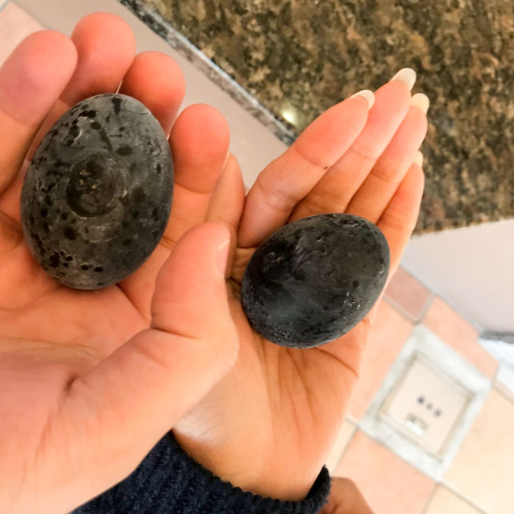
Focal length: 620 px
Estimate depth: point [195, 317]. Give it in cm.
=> Maybe 15.4cm.
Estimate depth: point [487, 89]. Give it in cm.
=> Maybe 25.1cm.
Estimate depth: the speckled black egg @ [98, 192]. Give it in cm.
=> Maybe 17.8cm.
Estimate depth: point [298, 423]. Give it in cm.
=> Maybe 22.9cm.
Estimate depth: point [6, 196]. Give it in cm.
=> Maybe 20.3cm.
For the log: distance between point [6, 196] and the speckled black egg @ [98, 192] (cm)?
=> My estimate is 4.5cm.
